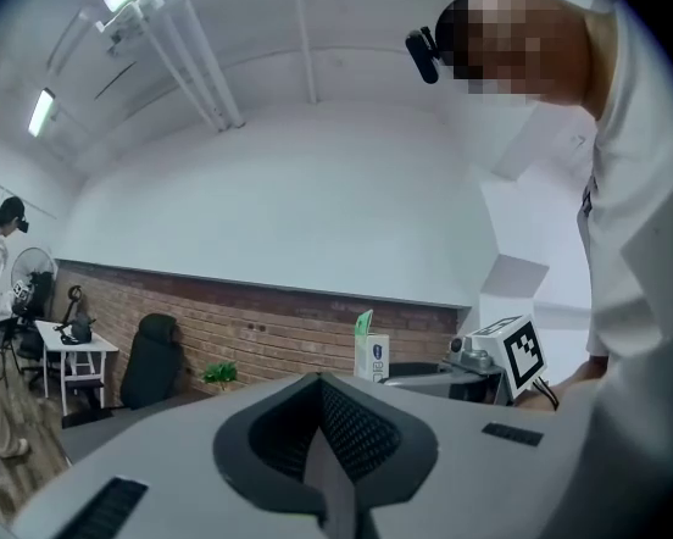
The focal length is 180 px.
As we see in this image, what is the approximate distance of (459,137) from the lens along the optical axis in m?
1.088

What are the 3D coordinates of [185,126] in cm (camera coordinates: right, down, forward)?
(-169.4, -173.1, 141.6)

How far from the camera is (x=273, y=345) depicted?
35.60 inches

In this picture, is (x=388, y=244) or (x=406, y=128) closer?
(x=388, y=244)

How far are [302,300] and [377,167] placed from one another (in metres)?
0.926

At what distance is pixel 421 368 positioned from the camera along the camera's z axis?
0.213 m

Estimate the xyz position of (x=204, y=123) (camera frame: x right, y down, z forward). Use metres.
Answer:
(-1.357, -1.603, 1.375)

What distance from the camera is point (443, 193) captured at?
3.369 feet

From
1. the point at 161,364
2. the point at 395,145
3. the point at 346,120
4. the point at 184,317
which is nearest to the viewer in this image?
the point at 161,364

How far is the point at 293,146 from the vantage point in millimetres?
1147

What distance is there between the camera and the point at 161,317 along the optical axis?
0.857 meters

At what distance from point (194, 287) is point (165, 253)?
0.320m

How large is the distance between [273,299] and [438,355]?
3.146 feet

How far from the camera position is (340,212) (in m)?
0.973

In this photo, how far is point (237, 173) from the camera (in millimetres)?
1090

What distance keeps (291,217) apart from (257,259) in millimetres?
293

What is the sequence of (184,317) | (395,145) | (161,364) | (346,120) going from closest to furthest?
(161,364)
(184,317)
(395,145)
(346,120)

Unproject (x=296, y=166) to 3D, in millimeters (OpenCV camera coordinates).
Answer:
(-242, -669, 1083)

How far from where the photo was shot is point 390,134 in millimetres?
1185

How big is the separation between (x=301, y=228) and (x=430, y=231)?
2.271 ft

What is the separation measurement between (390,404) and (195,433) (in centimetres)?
8.2

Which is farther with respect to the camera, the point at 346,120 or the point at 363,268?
the point at 346,120

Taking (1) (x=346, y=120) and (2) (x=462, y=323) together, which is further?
(1) (x=346, y=120)
